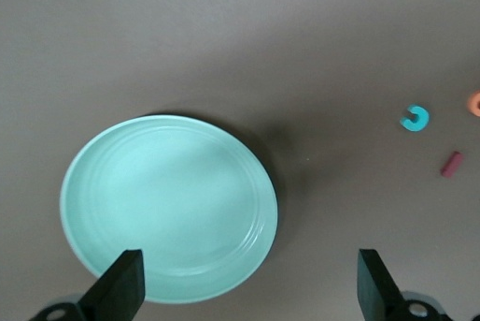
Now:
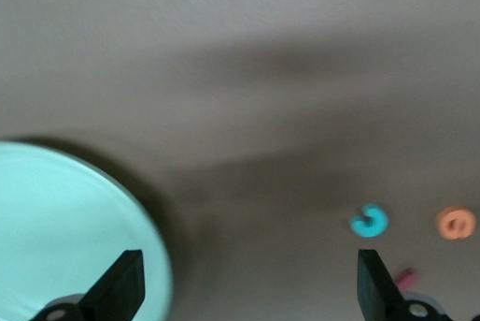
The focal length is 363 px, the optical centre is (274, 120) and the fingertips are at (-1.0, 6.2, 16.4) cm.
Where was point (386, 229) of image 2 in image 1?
[429, 121]
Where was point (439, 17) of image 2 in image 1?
out of view
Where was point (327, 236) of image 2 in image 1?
[385, 138]
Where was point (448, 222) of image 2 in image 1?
[476, 104]
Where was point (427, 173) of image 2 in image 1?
[450, 69]
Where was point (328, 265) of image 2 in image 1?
[391, 162]
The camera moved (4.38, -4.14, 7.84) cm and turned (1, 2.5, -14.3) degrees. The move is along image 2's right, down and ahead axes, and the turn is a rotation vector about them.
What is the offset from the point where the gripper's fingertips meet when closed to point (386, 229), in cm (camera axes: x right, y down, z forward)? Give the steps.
Same point in image 1: (429, 121)
Lens distortion: small
Corrected for the turn = (429, 121) rotated by (-1, -2.5, 14.3) degrees = (405, 163)
Disparity in y = 163 - 229 = -66 px
Pixels from centre = 163 - 120 = 43 px
Depth = (focal length * move down - pixels from centre * move ahead) / disparity = (363 * (-4.14) - 43 * 7.84) / (-66) = (-1502.82 - 337.12) / (-66) = -1839.94 / (-66) = 27.9 cm
Right of the camera = (x - centre x) * depth / focal length = (386 - 274) * 27.9 / 363 = 8.6 cm
Down from the camera = (y - centre y) * depth / focal length = (229 - 120) * 27.9 / 363 = 8.4 cm
From the fingertips = (right, down, depth) - fingertips = (8.6, 8.4, 27.9) - (-1.0, 6.2, 16.4) = (9.6, 2.2, 11.5) cm
Would closing now pinch that exact spot? no
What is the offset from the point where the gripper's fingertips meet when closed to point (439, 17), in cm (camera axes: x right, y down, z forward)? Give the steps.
Same point in image 1: out of view, so can't triangulate
Estimated depth ~ 23.7 cm
Right of the camera = (x - centre x) * depth / focal length = (439 - 274) * 23.7 / 363 = 10.8 cm
Down from the camera = (y - centre y) * depth / focal length = (17 - 120) * 23.7 / 363 = -6.7 cm
From the fingertips = (right, down, depth) - fingertips = (10.8, -6.7, 23.7) - (-1.0, 6.2, 16.4) = (11.8, -12.9, 7.3) cm
Would closing now pinch that exact spot? no
